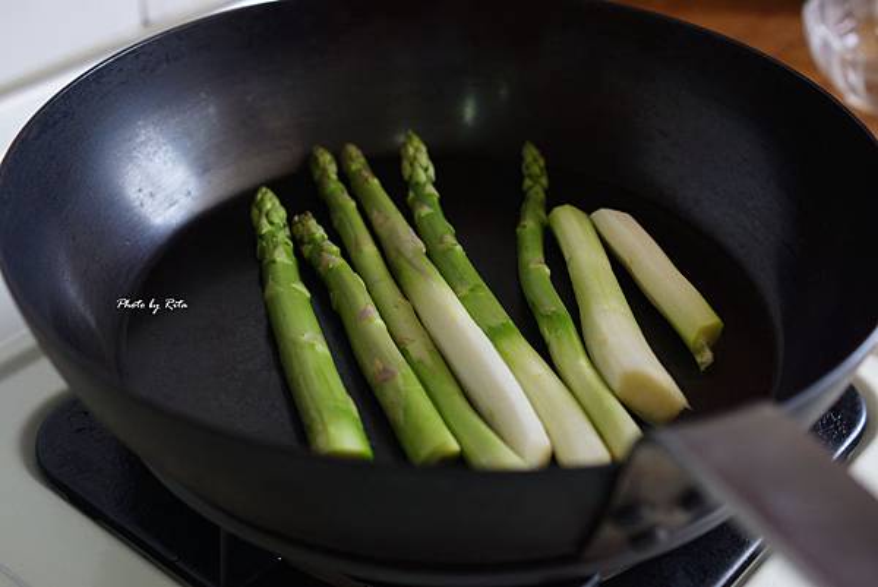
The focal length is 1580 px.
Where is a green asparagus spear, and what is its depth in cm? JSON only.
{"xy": [498, 319], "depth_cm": 51.6}
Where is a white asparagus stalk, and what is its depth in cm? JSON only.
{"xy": [613, 324], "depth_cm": 51.9}
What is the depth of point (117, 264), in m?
0.538
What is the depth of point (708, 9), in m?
0.768
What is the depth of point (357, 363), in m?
0.513
